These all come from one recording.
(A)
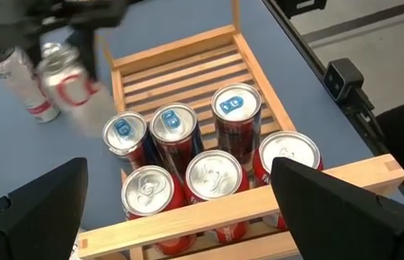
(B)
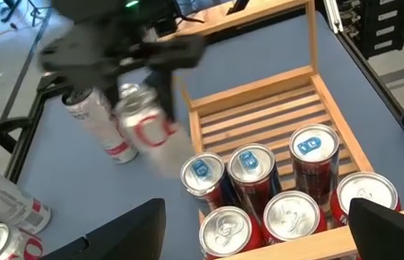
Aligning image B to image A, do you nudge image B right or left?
left
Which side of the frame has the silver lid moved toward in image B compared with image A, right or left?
right
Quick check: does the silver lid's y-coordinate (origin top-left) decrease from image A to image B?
no
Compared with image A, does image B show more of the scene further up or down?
up
